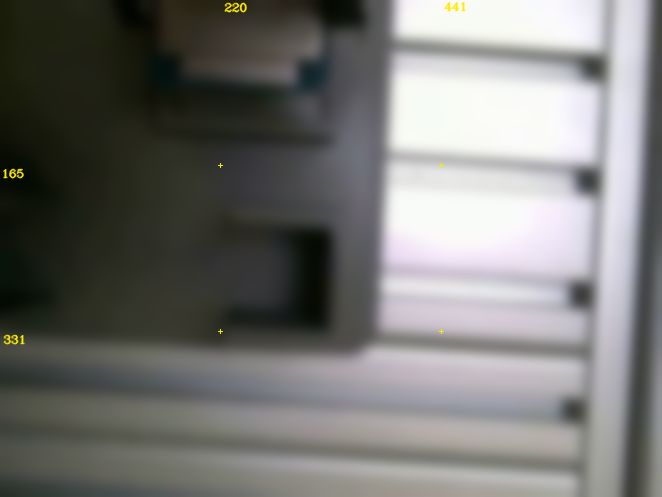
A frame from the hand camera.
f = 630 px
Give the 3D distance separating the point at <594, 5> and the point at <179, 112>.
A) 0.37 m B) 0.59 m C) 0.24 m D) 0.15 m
D
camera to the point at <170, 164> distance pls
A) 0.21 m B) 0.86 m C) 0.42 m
A
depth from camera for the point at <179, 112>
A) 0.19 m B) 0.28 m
A
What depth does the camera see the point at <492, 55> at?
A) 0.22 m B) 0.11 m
A
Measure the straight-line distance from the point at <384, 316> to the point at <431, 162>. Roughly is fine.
0.06 m
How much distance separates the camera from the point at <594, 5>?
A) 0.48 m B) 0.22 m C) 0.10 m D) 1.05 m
B
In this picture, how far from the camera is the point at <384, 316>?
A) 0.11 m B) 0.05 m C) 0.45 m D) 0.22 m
D
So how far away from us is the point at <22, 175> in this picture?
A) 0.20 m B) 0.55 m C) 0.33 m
A
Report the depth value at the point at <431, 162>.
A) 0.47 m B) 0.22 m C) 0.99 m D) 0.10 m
B
